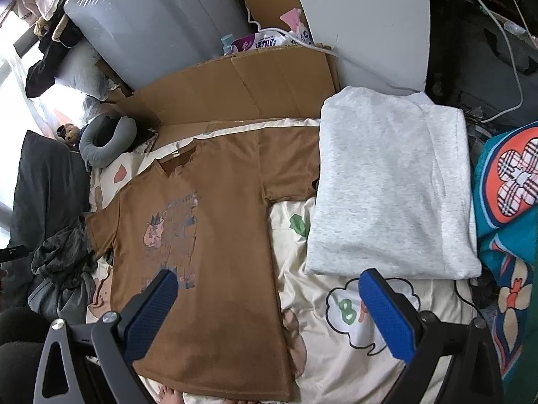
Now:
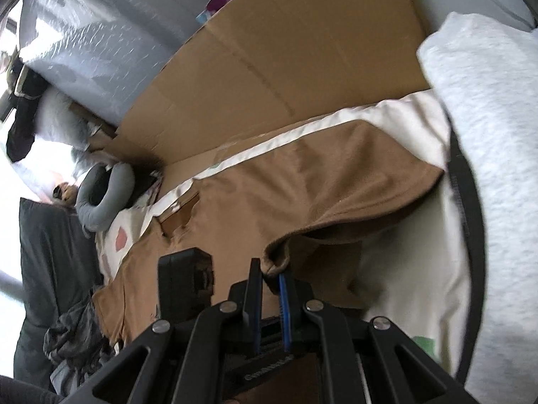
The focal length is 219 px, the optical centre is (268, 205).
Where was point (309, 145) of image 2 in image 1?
[265, 132]
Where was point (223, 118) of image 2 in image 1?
[220, 106]
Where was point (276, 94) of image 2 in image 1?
[255, 102]
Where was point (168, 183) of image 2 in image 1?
[163, 138]
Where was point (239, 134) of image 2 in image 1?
[226, 117]
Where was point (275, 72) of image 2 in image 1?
[258, 91]
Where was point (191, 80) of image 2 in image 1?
[209, 80]
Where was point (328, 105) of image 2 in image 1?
[281, 113]
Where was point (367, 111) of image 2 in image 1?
[297, 122]
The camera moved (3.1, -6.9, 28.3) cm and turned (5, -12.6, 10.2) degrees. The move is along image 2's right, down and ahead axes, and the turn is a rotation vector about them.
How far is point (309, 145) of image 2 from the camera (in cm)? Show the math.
Same point in image 1: (265, 132)
Lens distortion: small
With the camera's turn undone = (265, 132) rotated by (-5, 12.6, -10.2) degrees = (302, 149)
Shift in x = 302 - 309 = -7 px, too small to triangulate
Estimated depth ≈ 26.3 cm
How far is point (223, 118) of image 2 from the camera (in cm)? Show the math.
Same point in image 1: (220, 106)
Lens distortion: too large to triangulate
Estimated depth ≈ 40.6 cm
